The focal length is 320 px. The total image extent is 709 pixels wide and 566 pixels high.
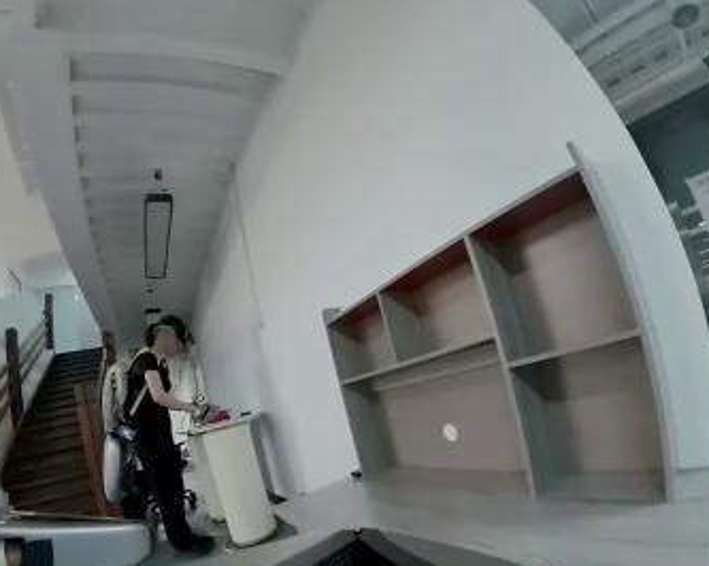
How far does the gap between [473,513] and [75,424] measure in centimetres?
387.4

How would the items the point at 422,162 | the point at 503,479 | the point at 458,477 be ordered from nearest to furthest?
the point at 503,479 → the point at 458,477 → the point at 422,162

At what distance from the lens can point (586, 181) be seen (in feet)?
1.52

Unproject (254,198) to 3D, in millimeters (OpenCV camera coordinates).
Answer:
(-627, -549, 2061)

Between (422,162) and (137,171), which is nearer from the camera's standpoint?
(422,162)

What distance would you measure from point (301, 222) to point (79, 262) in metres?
2.58

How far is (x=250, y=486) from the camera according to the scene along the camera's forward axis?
1.52 metres

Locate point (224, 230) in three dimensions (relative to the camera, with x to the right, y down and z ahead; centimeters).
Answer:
(-108.4, -46.9, 269.3)

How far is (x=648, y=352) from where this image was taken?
36.6 centimetres

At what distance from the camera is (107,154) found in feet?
6.35

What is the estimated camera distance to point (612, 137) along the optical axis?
0.53m

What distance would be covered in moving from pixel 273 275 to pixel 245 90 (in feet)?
3.89

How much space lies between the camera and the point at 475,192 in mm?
787

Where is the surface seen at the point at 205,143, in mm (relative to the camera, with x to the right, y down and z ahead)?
(-1024, -1017, 2191)

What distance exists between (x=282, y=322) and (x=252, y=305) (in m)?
0.49

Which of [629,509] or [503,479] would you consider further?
[503,479]

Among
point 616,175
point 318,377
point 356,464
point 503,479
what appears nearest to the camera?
point 616,175

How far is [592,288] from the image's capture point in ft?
1.79

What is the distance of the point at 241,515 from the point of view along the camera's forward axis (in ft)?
4.67

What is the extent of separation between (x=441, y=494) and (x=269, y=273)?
1.54m

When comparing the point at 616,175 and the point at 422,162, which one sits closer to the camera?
the point at 616,175

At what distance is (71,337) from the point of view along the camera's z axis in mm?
3625

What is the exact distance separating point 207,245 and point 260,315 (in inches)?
66.21
